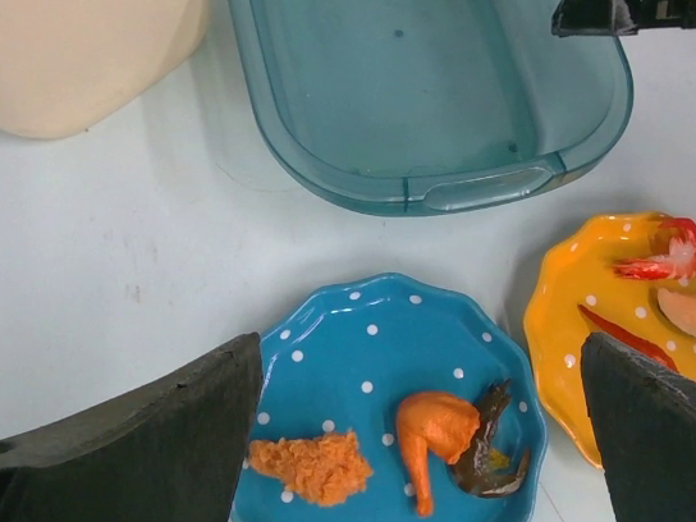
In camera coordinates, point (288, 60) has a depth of 441 mm.
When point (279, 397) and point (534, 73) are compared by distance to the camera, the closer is point (279, 397).
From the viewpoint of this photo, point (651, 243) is 386 mm away.
